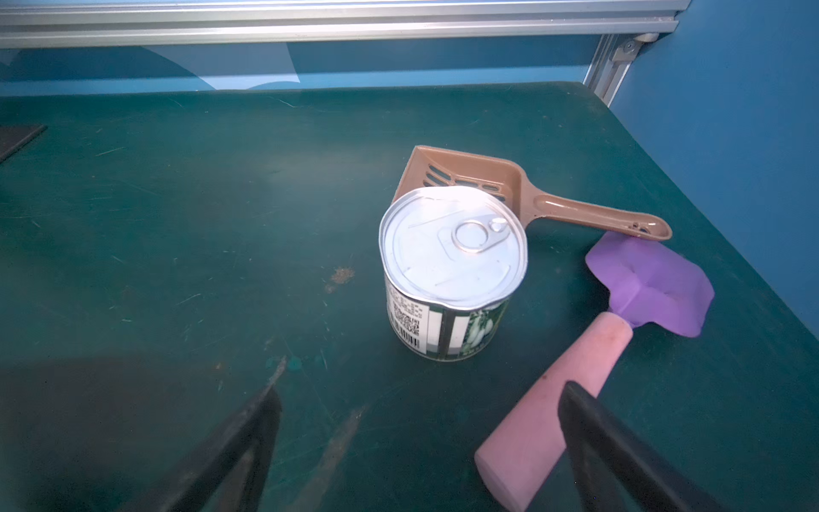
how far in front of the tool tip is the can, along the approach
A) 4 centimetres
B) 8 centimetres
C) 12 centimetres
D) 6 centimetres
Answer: D)
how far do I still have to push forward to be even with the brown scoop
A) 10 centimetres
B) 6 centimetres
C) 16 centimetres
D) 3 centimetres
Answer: C)
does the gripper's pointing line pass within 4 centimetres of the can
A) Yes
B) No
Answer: A)
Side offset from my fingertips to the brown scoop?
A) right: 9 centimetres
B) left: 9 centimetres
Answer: A)
